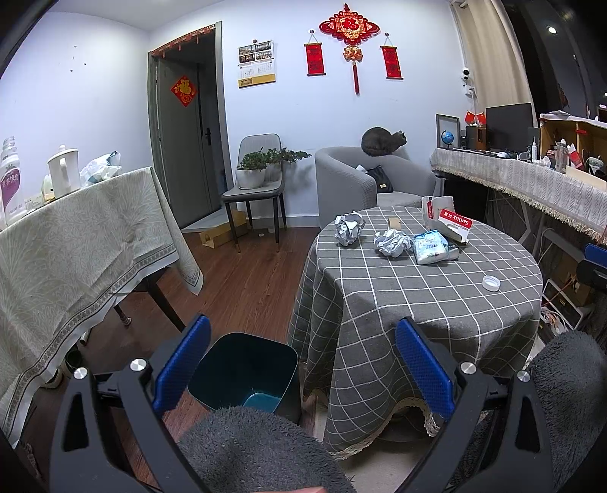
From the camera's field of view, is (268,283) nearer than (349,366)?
No

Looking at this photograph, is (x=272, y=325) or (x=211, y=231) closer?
(x=272, y=325)

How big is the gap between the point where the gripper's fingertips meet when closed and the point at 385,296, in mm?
188

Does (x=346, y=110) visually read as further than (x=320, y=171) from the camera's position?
Yes

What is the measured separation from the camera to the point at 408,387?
1.048 feet

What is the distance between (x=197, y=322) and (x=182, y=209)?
267.1cm

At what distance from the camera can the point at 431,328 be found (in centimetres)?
22.9

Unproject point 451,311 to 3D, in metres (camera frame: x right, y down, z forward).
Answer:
(0.183, 0.074, 0.236)

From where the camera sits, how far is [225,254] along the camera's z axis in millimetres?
1659

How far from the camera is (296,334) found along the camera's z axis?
57.0 centimetres

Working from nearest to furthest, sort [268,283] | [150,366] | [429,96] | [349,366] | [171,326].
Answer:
[150,366] < [349,366] < [171,326] < [268,283] < [429,96]

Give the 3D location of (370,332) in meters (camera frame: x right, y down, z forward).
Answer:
(0.087, 0.104, 0.276)

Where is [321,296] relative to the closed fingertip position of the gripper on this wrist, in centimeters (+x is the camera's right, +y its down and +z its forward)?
(3.4, 4.2, 26.0)

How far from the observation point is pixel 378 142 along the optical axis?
150.0 cm

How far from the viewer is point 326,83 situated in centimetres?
148.2

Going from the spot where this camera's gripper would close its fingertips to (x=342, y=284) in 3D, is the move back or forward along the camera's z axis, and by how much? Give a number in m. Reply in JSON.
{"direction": "forward", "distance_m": 0.189}

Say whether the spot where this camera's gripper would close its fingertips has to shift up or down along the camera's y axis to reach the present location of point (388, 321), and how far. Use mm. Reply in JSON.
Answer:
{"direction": "down", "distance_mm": 49}

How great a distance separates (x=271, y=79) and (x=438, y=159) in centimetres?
149.2

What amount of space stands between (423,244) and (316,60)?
6.001ft

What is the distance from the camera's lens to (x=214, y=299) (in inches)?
46.03

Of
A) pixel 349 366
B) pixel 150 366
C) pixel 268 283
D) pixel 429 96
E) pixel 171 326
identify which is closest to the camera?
pixel 150 366

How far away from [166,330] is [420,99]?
234.3 centimetres

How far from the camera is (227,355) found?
0.56 metres

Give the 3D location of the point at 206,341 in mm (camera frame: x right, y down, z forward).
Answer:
(-48, 46, 105)

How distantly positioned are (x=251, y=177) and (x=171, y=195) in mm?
1260

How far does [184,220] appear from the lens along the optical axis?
2.42m

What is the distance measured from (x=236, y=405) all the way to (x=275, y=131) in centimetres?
182.8
